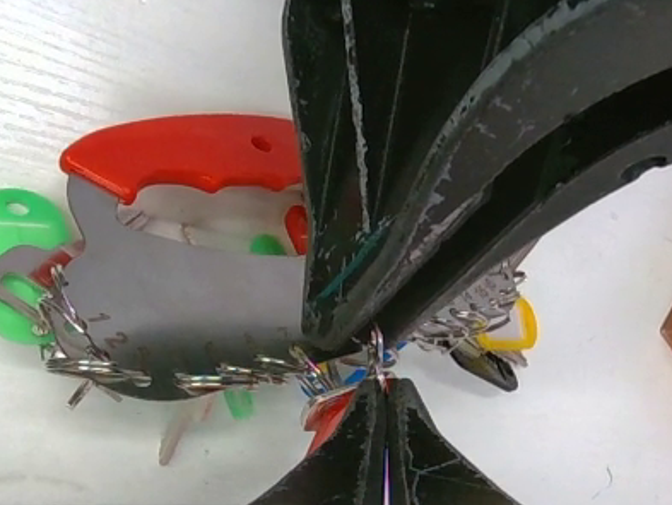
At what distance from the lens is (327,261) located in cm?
14.5

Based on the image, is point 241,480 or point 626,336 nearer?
point 241,480

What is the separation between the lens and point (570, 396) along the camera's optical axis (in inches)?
11.41

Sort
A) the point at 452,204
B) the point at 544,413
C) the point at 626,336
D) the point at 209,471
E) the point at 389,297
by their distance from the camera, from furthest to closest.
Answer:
the point at 626,336, the point at 544,413, the point at 209,471, the point at 389,297, the point at 452,204

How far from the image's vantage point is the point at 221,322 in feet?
0.479

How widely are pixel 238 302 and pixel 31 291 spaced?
0.058 metres

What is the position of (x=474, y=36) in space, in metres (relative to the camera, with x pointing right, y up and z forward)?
(0.024, 0.036, 0.114)

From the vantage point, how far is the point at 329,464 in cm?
9.2

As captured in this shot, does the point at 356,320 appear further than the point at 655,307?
No

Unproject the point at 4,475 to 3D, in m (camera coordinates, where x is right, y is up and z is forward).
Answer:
(-0.091, -0.061, 0.186)

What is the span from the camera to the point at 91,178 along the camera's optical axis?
16.6cm

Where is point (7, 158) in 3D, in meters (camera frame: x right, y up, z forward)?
(-0.088, 0.025, 0.191)

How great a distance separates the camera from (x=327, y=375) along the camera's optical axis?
0.157 metres

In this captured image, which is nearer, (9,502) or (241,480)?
(9,502)

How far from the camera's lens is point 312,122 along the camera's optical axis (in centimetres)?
14.8

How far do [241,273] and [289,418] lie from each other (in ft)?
0.302

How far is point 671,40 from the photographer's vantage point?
0.258ft

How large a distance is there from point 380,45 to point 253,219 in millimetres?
104

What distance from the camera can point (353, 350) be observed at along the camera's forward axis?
15.6cm

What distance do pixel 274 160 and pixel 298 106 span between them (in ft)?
0.183

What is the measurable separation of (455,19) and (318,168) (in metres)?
0.045

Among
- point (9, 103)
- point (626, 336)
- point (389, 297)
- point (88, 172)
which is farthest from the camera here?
point (626, 336)

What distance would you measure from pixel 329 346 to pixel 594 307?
7.48 inches
